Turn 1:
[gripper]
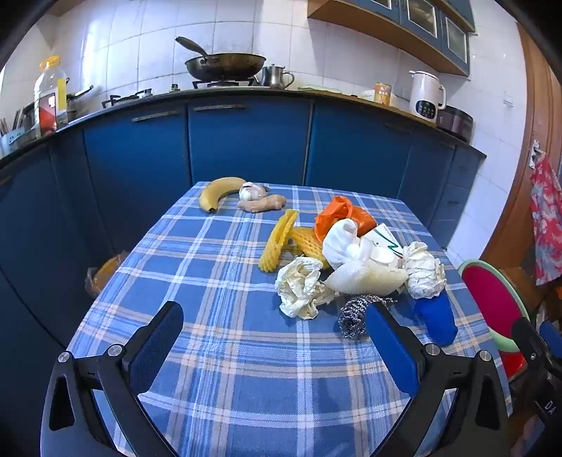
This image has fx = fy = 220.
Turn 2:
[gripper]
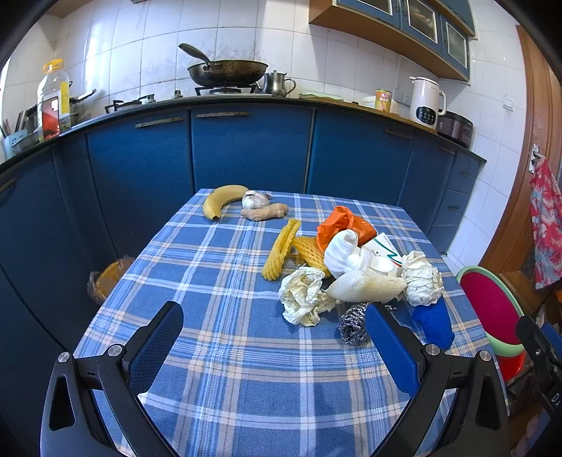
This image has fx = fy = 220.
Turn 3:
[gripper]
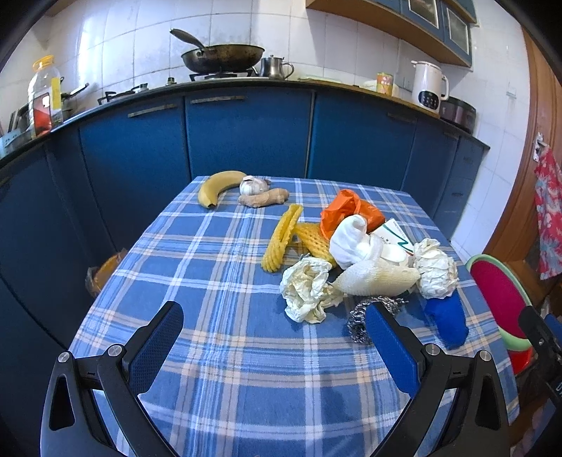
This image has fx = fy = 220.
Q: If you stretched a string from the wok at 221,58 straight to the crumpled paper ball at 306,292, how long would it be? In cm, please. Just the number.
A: 77.7
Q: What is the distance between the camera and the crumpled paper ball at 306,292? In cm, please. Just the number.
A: 18.8
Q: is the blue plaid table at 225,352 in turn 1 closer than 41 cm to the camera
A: yes
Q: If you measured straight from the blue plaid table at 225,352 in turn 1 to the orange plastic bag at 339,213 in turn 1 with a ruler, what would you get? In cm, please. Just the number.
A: 21.7
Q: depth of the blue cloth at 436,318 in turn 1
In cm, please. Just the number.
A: 18.6
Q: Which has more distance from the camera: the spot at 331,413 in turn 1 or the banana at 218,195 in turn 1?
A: banana at 218,195 in turn 1
